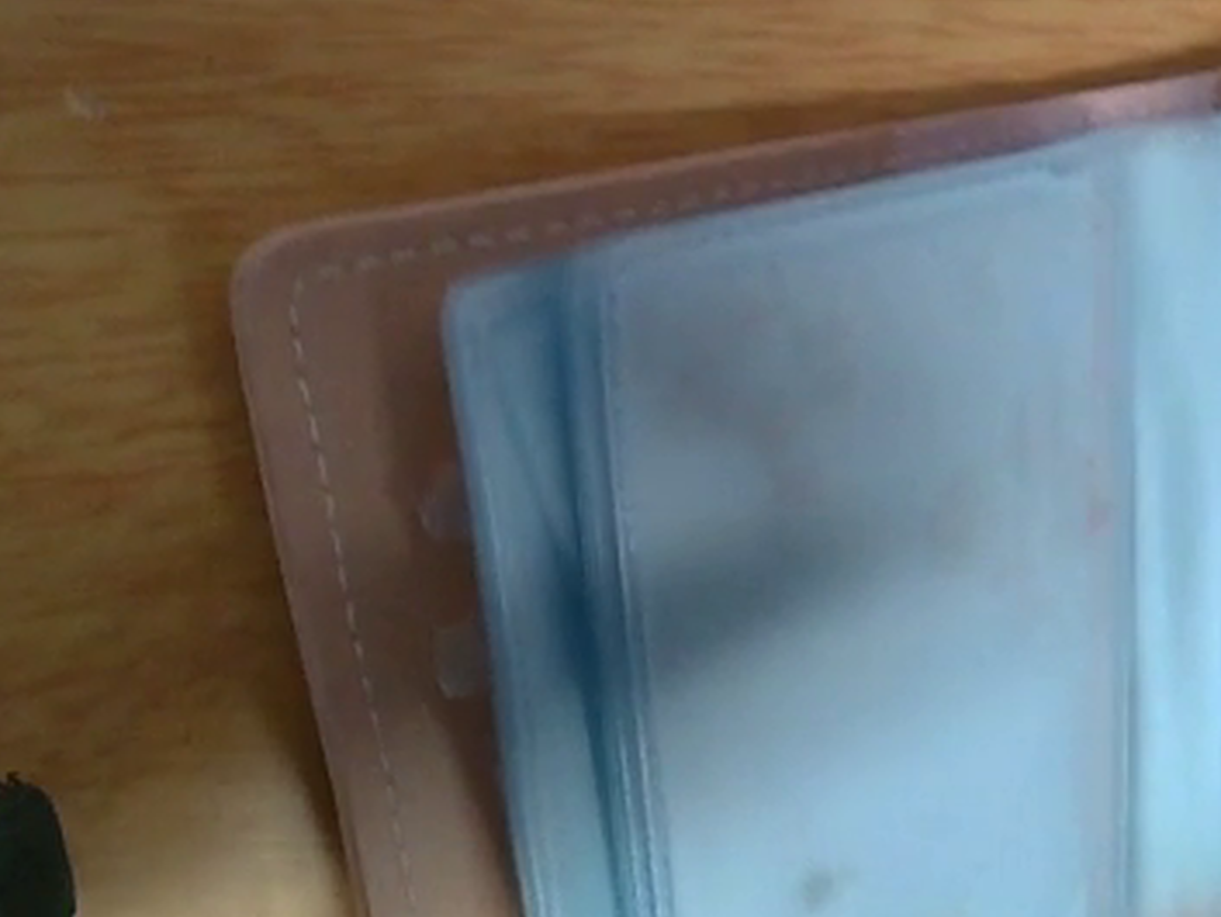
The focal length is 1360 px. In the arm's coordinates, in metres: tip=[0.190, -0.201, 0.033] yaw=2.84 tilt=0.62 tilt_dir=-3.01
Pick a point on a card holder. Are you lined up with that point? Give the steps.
Card holder: pixel (980, 545)
Going straight down, the gripper lands at: (604, 786)
Gap right in the image ≈ 0.039 m
Gap up in the image ≈ 0.014 m
Image right, in the arm's axes = (cos(yaw), sin(yaw)) = (cos(2.84), sin(2.84)) = (-0.955, 0.297)
Image up, in the arm's axes = (-sin(yaw), cos(yaw)) = (-0.297, -0.955)
Move = gap right · image right + gap up · image up = 0.039 · (-0.955, 0.297) + 0.014 · (-0.297, -0.955) = (-0.041, -0.002) m
New position = tip + move = (0.190, -0.201) + (-0.041, -0.002) = (0.149, -0.203) m
Distance to move = √((-0.041)² + (-0.002)²) = 0.041 m
Lined up (within 0.02 m)? 0.041 ≥ 0.02, so no
